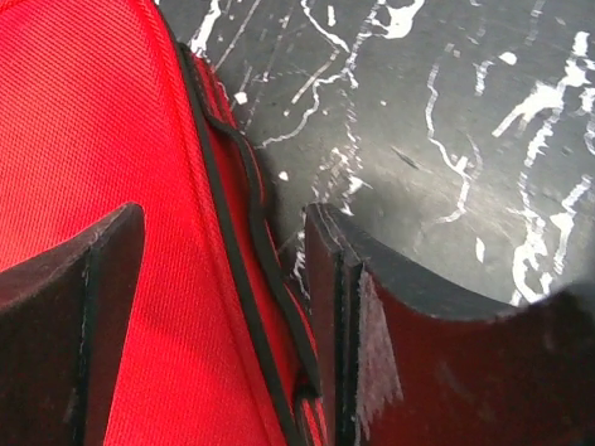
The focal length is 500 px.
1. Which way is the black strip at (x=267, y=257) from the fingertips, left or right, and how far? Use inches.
Looks like 0.6 inches to the right.
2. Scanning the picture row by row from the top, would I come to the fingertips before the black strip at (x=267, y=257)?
Yes.
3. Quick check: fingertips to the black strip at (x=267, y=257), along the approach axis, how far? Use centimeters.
Approximately 1.5 centimeters.
